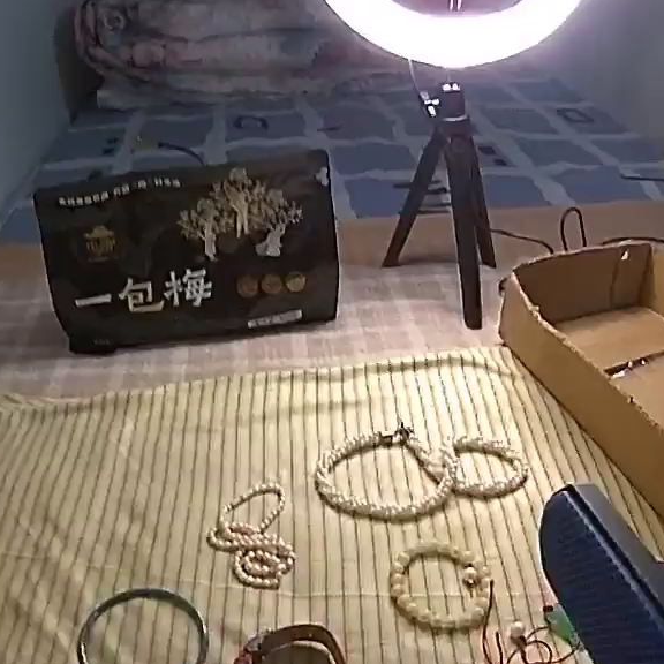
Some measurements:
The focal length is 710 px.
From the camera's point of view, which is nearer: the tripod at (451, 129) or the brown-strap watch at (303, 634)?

It's the brown-strap watch.

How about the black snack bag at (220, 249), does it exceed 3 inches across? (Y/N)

Y

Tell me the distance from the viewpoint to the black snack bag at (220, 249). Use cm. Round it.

Close to 57 centimeters.

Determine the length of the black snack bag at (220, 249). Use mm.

Best guess, 235 millimeters.

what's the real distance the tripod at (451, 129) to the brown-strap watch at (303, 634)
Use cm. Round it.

My estimate is 42 centimeters.

